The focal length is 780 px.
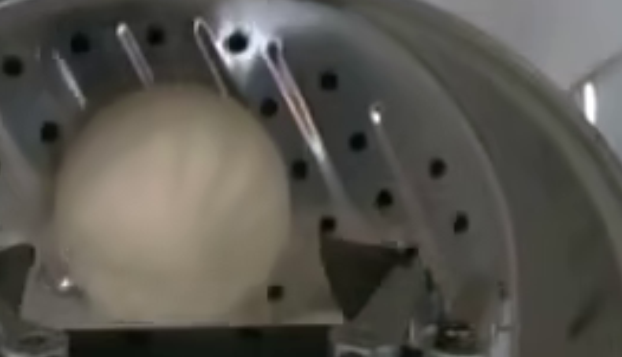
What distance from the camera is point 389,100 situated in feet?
0.915

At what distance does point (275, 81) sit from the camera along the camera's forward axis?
263 millimetres

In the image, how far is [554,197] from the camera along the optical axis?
279 mm

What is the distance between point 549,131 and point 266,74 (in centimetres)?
8.9

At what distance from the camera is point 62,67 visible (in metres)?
0.238

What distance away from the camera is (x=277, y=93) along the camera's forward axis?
26.5 centimetres

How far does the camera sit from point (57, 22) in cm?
23.2

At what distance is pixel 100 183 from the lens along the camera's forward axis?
0.723 ft

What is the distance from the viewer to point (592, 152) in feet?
0.739

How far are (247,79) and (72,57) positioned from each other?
0.059 meters

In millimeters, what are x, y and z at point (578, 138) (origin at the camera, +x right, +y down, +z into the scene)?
(69, -11, 222)

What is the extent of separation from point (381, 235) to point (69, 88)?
125 mm

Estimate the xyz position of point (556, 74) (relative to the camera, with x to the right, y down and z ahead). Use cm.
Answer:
(13.9, -6.1, 48.0)

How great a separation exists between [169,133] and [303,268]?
0.089m

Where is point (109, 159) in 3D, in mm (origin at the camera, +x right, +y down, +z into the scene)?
(-58, -5, 221)

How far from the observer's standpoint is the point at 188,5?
0.799ft

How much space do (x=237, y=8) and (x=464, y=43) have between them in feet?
0.264

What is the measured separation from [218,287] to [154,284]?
2.1 centimetres
